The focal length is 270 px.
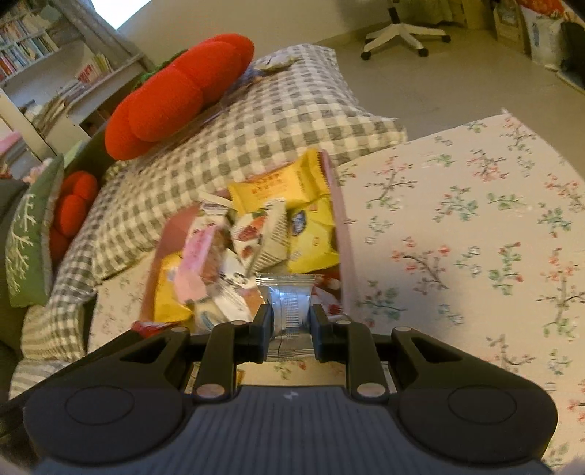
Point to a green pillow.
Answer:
(27, 234)

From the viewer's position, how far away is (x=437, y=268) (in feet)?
0.682

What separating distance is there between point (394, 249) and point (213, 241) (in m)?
0.176

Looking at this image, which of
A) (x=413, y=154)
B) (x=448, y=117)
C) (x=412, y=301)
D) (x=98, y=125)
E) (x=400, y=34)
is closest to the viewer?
(x=412, y=301)

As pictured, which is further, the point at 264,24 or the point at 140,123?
the point at 264,24

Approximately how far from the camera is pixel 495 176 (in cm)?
22.2

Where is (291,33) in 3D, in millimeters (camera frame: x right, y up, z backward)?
(7, 1521, -1480)

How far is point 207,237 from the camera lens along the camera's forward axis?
0.272 metres

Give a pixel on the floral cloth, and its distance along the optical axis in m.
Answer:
[474,225], 0.209 m

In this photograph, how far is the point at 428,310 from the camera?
7.62 inches

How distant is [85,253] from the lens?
471 millimetres

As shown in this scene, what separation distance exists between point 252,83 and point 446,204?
0.451m

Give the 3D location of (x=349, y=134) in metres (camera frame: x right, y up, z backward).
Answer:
(0.073, 0.142, -0.311)

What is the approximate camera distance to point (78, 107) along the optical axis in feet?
2.906

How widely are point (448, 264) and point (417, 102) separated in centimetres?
94.6

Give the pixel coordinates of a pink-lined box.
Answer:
(342, 219)

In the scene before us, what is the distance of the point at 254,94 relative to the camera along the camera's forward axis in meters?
0.441

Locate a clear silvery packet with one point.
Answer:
(288, 307)

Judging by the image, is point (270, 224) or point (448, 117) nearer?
point (270, 224)

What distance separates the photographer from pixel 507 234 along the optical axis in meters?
0.189
